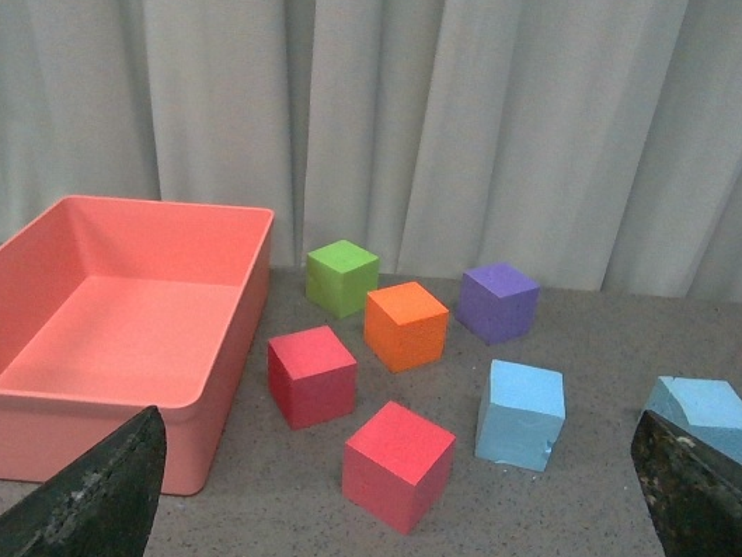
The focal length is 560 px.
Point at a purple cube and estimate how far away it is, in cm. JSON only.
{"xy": [498, 298], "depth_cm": 58.2}
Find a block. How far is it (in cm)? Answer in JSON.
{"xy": [397, 458], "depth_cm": 39.3}
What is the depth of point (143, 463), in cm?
8.9
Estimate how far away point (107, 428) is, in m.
0.377
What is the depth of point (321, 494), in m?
0.432
